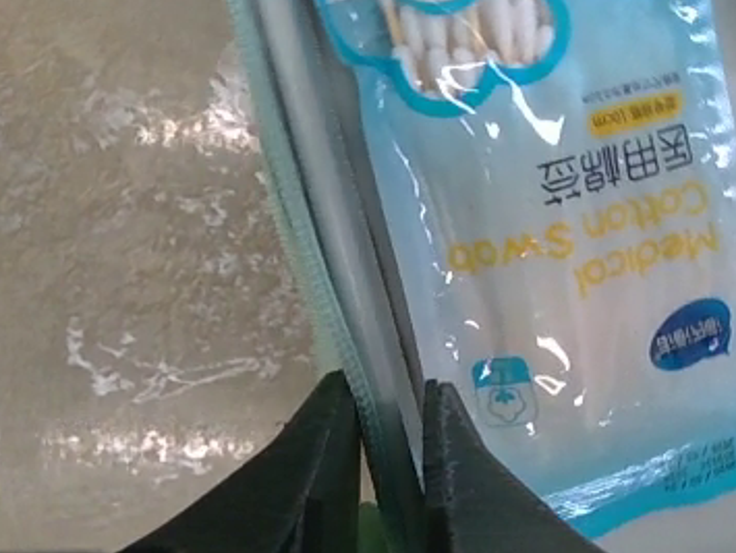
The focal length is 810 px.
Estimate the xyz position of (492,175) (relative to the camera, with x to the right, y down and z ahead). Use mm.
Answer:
(28, -23, 181)

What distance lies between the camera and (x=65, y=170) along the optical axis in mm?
210

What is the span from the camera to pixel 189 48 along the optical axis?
0.205 meters

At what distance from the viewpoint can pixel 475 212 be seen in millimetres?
183

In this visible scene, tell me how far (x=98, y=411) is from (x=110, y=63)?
0.293ft

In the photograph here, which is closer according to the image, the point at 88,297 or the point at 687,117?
the point at 687,117

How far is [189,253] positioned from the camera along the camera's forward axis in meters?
0.212

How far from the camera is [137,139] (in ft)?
0.684

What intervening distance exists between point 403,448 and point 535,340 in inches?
2.72

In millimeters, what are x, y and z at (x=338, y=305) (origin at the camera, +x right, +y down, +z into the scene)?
(-5, 5, 138)

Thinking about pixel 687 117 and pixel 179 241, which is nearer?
pixel 687 117

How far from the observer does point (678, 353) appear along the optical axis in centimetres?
19.1

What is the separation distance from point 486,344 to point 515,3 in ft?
0.256

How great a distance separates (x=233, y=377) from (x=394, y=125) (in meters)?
0.081

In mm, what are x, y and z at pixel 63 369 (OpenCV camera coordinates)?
(-78, 24, 216)

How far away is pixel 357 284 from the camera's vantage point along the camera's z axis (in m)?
0.137

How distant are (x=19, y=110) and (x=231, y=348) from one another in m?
0.080

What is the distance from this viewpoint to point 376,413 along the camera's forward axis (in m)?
0.131

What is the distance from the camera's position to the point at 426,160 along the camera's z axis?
0.181 m

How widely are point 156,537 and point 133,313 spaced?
0.452 feet

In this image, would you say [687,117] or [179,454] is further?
[179,454]
